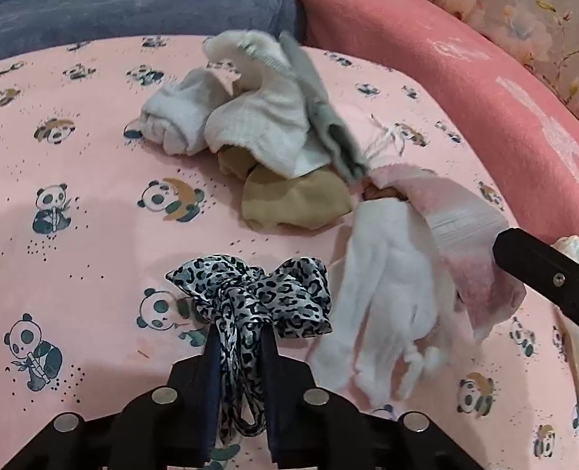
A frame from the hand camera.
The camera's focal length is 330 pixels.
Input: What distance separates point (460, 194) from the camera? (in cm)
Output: 15.6
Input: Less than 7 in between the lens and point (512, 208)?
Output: no
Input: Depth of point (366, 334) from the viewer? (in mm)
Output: 152
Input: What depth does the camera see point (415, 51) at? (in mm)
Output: 426
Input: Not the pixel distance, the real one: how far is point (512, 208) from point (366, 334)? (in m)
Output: 0.401
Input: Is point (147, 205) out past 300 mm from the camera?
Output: no
